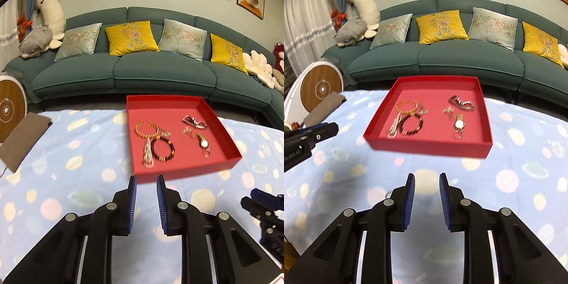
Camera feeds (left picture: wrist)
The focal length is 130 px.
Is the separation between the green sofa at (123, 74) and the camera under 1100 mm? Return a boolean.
true
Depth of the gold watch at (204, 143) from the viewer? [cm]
31.3
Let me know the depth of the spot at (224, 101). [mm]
905
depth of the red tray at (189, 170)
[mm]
234
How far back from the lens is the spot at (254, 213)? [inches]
4.0
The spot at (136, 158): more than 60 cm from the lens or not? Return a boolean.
false
